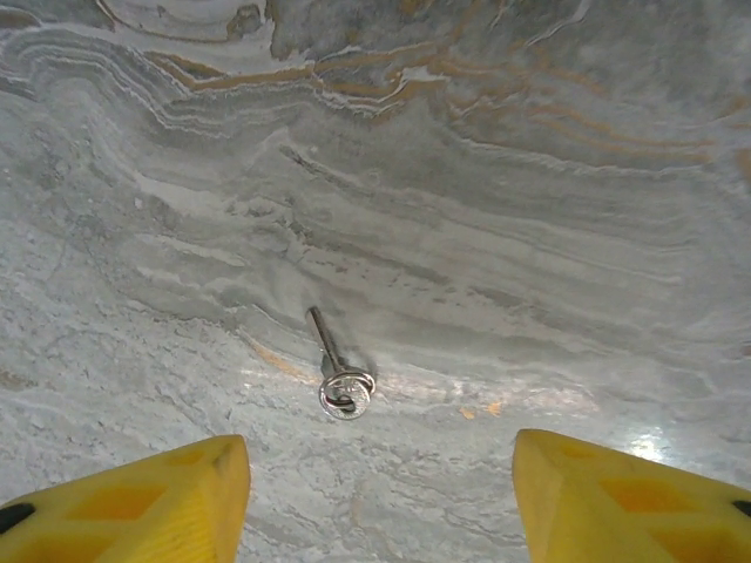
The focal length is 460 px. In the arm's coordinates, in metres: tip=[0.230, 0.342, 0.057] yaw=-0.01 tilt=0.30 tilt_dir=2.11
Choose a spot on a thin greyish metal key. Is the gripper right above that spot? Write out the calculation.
Thin greyish metal key: pixel (345, 392)
Spot straight below the gripper: (403, 379)
Offset right in the picture ≈ -0.017 m
Offset up in the picture ≈ -0.005 m
Picture right, in the arm's axes = (cos(yaw), sin(yaw)) = (cos(-0.01), sin(-0.01)) = (1.000, -0.010)
Picture up, in the arm's axes = (-sin(yaw), cos(yaw)) = (0.010, 1.000)
Move = offset right · picture right + offset up · picture up = -0.017 · (1.000, -0.010) + (-0.005) · (0.010, 1.000) = (-0.017, -0.005) m
New position = tip + move = (0.230, 0.342) + (-0.017, -0.005) = (0.213, 0.337) m
Distance to move = √((-0.017)² + (-0.005)²) = 0.018 m
Lined up (within 0.02 m)? 0.018 < 0.02, so yes
